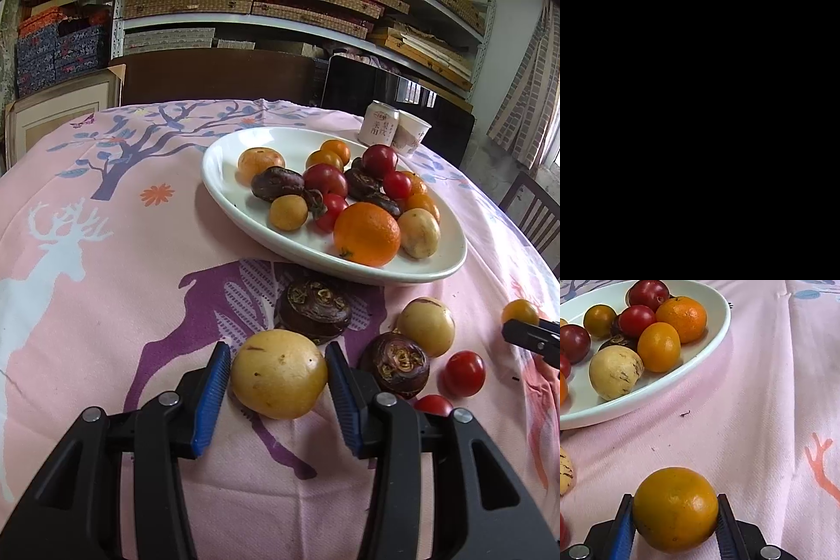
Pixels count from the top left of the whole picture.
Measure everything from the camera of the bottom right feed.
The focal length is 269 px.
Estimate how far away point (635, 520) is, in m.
0.11
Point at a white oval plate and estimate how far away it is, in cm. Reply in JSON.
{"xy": [587, 421], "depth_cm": 17.0}
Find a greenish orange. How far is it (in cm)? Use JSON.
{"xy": [675, 509], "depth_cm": 9.9}
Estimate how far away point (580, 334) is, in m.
0.24
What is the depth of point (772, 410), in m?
0.17
